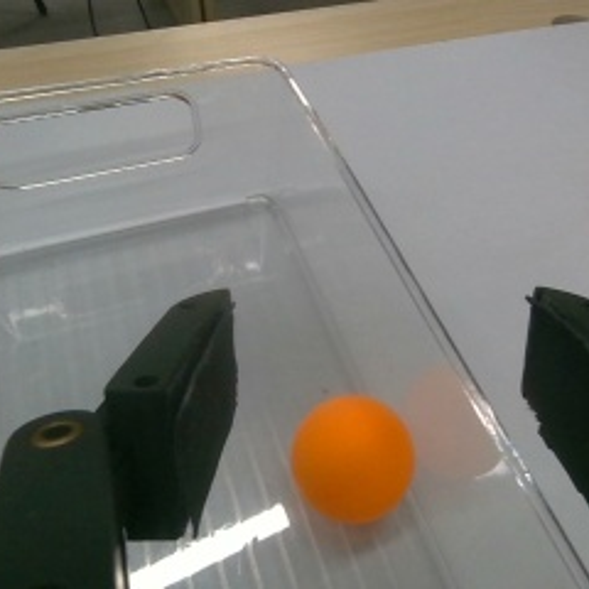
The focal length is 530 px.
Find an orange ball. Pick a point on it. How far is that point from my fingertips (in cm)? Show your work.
Where the fingertips would meet: pixel (374, 330), depth ≈ 11.4 cm
Orange ball: pixel (352, 442), depth ≈ 16.4 cm
Ahead = object depth - fingertip depth = 16.4 - 11.4 = 5.0 cm
Right of the fingertips ≈ -0.3 cm
Down from the fingertips ≈ 3.8 cm
Total distance = √(ahead² + right² + down²) = √(5.0² + (-0.3)² + 3.8²) = 6.3 cm
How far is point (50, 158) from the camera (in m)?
0.279
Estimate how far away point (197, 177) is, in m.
0.279
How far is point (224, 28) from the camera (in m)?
0.404
